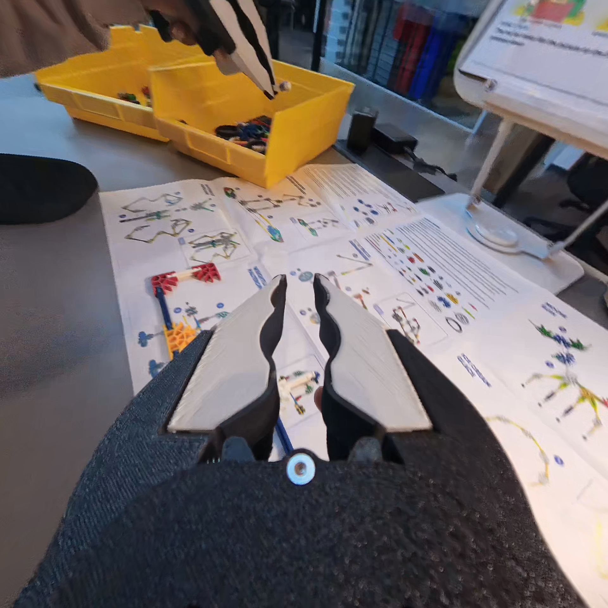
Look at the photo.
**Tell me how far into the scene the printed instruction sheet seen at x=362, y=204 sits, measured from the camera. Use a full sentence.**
The distance from the camera to the printed instruction sheet seen at x=362, y=204 is 402 millimetres.

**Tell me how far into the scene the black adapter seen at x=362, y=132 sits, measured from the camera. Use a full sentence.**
The distance from the camera to the black adapter seen at x=362, y=132 is 537 millimetres.

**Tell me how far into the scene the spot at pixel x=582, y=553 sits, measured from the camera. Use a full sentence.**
The distance from the camera to the spot at pixel x=582, y=553 is 162 millimetres.

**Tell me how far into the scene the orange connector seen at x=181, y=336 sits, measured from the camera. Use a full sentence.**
The distance from the camera to the orange connector seen at x=181, y=336 is 221 millimetres.

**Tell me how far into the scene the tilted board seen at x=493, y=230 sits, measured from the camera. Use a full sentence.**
The distance from the camera to the tilted board seen at x=493, y=230 is 395 millimetres.

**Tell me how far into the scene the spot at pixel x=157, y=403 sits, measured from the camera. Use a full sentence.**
The distance from the camera to the spot at pixel x=157, y=403 is 68 millimetres.

